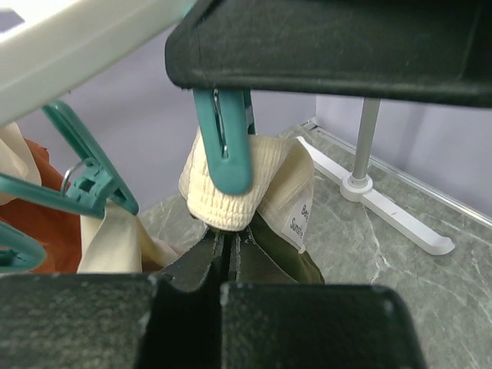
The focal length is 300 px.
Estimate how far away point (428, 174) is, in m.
0.616
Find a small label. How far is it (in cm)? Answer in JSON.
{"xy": [296, 224], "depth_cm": 14.2}
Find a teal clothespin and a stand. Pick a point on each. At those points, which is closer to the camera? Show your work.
Teal clothespin: at (224, 111), depth ≈ 9.0 cm
Stand: at (356, 184), depth ≈ 56.1 cm
Comparison: 9.0 < 56.1
Closer to the camera: teal clothespin
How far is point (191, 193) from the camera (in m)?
0.114
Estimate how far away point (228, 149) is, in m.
0.096
